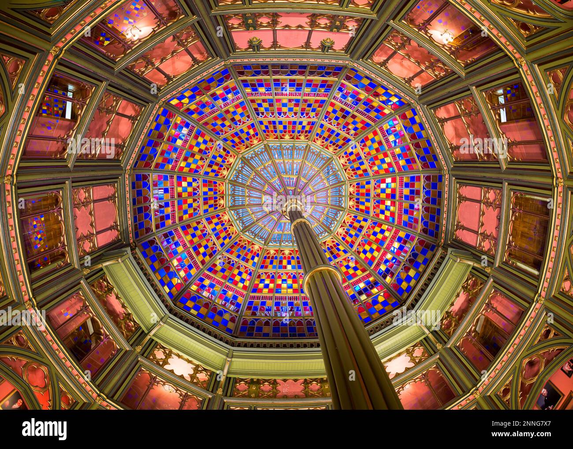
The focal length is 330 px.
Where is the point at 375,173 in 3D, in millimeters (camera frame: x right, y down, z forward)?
(4911, -2790, 18406)

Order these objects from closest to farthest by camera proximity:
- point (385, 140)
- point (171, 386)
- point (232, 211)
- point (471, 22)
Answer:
point (471, 22), point (171, 386), point (385, 140), point (232, 211)

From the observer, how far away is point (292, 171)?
19.4m

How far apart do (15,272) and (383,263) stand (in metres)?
15.8

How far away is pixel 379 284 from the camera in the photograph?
709 inches

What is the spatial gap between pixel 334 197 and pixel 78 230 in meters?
13.3

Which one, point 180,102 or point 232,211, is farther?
point 232,211

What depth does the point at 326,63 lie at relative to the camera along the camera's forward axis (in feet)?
42.9

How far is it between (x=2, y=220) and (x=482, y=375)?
52.5ft

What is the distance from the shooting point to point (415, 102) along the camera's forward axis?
1383 centimetres

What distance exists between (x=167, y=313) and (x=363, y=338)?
10900 millimetres

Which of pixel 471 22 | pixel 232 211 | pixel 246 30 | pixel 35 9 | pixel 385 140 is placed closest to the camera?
pixel 35 9

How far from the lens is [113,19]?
948cm

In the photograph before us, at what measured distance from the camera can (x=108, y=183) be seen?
530 inches

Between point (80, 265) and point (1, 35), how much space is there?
7.70 meters

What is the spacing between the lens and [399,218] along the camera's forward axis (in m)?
17.8

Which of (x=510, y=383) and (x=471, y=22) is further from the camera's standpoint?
(x=510, y=383)

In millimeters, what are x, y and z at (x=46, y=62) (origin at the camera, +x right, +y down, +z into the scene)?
(-6060, -4079, 8406)

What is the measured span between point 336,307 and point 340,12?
8807mm

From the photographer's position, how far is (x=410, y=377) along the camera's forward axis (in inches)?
548

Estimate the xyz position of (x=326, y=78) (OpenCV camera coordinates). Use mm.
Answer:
(1746, -6327, 14414)

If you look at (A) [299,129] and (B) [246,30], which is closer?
(B) [246,30]

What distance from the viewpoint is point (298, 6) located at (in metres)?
10.2
